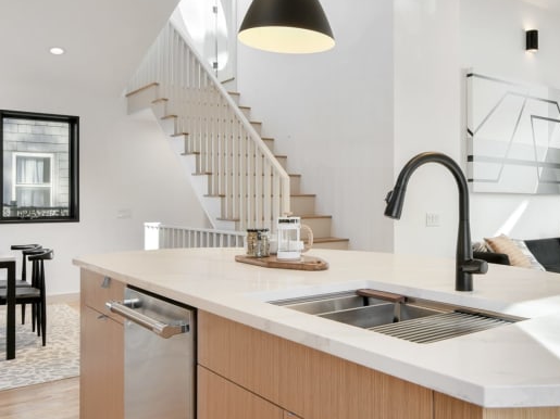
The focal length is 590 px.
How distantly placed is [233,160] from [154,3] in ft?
5.53

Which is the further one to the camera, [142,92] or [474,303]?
[142,92]

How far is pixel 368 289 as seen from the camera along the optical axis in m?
1.74

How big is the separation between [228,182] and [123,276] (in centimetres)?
317

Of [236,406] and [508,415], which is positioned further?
[236,406]

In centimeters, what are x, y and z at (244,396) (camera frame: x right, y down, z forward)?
(-7, 44, 140)

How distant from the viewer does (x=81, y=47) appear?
6.38m

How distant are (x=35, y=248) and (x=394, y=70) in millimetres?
3429

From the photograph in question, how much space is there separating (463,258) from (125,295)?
3.89 feet

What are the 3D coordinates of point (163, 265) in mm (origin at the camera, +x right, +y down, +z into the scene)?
(-408, 211, 2340)

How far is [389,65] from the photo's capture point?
4.23m

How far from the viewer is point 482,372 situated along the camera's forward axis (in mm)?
814

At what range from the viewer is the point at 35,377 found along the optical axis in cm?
414

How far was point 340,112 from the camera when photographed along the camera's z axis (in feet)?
15.9

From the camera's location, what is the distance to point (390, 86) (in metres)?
4.22

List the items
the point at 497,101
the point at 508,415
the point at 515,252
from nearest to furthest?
the point at 508,415 → the point at 515,252 → the point at 497,101

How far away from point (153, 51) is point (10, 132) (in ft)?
5.78

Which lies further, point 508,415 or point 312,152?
point 312,152

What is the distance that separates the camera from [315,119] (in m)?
5.23

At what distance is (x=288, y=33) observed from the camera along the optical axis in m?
2.61

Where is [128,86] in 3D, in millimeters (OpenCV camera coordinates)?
(-1680, -1458, 7438)

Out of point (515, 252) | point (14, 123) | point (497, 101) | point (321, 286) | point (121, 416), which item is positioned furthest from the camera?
point (14, 123)

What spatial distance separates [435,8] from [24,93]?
15.4 ft
